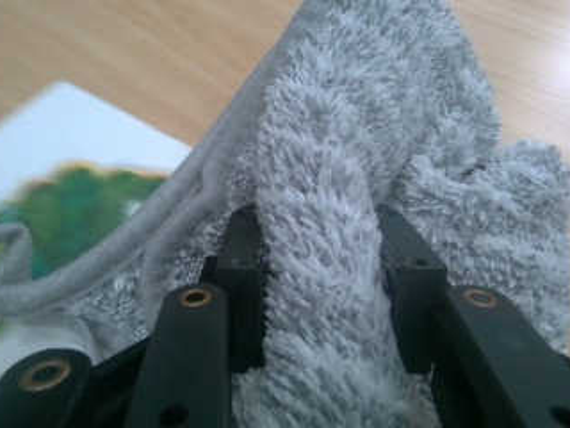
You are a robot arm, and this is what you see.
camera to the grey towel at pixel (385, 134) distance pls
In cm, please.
10.2 cm.
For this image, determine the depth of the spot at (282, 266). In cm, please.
7.9 cm.
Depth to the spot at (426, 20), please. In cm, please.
11.1 cm.
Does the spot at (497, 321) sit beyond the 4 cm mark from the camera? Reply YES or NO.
YES.
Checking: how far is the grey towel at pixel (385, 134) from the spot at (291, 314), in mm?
55 mm.
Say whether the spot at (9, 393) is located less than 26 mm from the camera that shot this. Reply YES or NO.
NO.
